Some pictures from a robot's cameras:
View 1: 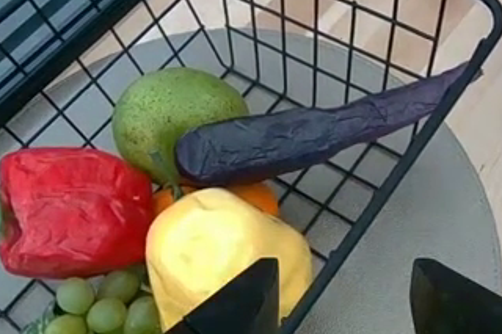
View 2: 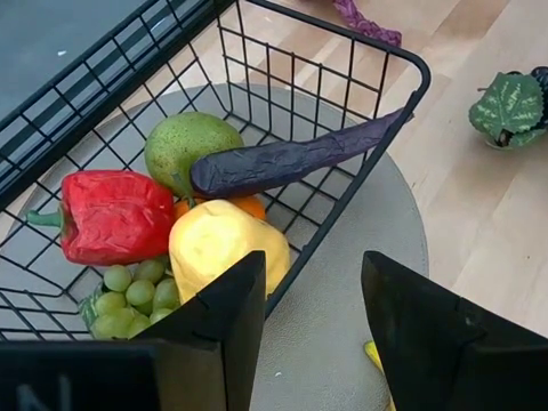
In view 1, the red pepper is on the left.
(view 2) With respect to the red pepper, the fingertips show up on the right side of the frame.
